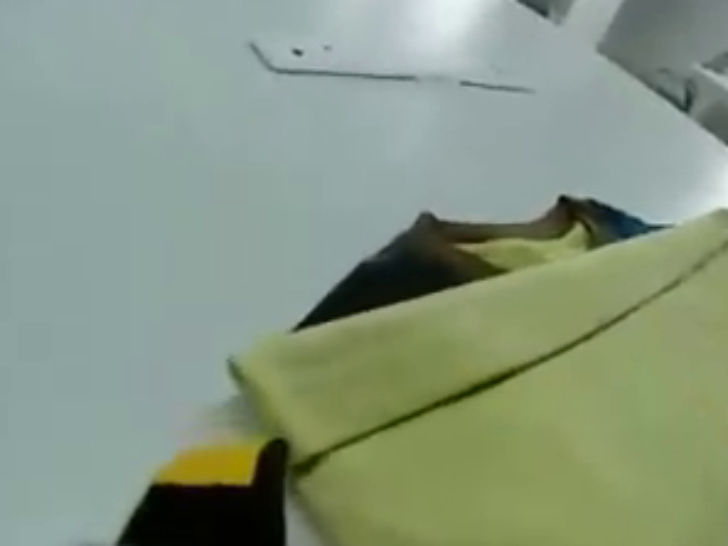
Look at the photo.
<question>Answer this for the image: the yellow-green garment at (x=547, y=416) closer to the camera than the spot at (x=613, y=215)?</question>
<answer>Yes.</answer>
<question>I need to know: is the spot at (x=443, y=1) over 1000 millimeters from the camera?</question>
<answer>No.</answer>
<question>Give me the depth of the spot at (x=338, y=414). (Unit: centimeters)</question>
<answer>15.0 centimeters or so.</answer>
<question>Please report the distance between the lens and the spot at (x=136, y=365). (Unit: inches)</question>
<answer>Maybe 6.1 inches.</answer>
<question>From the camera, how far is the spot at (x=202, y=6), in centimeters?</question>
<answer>38.8 centimeters or so.</answer>
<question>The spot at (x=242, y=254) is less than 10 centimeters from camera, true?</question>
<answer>No.</answer>
